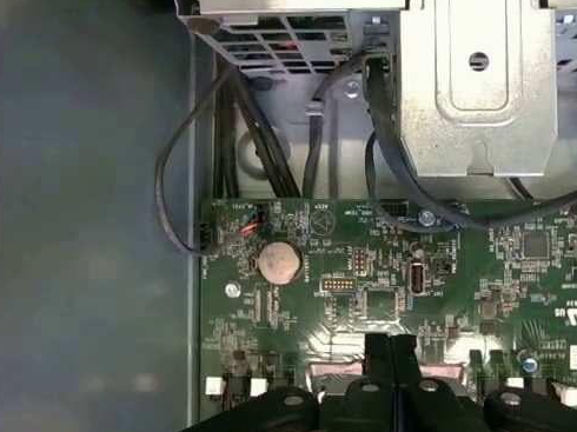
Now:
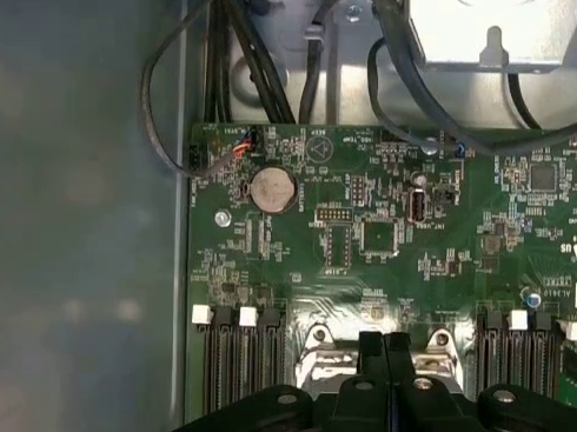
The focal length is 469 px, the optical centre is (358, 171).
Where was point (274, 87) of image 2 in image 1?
[279, 161]
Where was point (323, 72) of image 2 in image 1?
[324, 144]
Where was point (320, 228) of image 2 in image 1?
[325, 298]
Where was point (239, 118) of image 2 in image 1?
[246, 190]
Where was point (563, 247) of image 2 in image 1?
[557, 312]
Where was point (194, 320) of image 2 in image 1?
[208, 392]
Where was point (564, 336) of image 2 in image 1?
[559, 400]
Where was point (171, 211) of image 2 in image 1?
[184, 286]
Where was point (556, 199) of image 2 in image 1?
[549, 265]
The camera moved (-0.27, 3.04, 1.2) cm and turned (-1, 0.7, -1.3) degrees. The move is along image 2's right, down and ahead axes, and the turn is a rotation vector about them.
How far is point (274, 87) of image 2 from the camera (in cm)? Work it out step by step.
Same point in image 1: (279, 161)
Lens distortion: small
With the camera's turn undone = (279, 161) rotated by (1, -0.7, 1.3) degrees = (273, 151)
Shift in y = 151 − 87 = 64 px
Pixels from centre = 151 − 171 = -20 px
Depth = (focal length × move down − pixels from centre × move ahead) ÷ shift = (469 × 3.04 − (-20) × 1.2) ÷ 64 = (1425.76 − (-24)) ÷ 64 = 1449.76 ÷ 64 = 22.7 cm
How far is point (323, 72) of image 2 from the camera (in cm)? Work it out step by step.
Same point in image 1: (324, 144)
Lens distortion: small
With the camera's turn undone = (324, 144) rotated by (1, -0.7, 1.3) degrees = (319, 135)
Shift in y = 135 − 72 = 63 px
Pixels from centre = 135 − 171 = -36 px
Depth = (focal length × move down − pixels from centre × move ahead) ÷ shift = (469 × 3.04 − (-36) × 1.2) ÷ 63 = (1425.76 − (-43.2)) ÷ 63 = 1468.96 ÷ 63 = 23.3 cm
